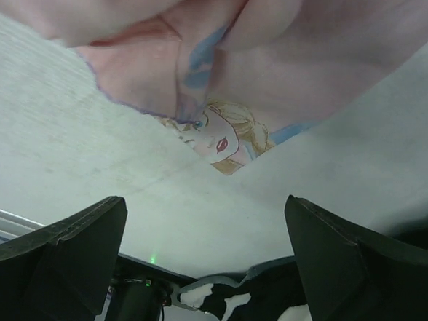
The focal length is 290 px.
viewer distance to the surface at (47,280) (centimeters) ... 7.4
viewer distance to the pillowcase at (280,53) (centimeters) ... 14.8
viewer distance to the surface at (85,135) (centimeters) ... 19.6
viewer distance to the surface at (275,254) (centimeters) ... 29.5
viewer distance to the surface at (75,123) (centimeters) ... 18.9
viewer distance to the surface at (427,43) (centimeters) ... 14.1
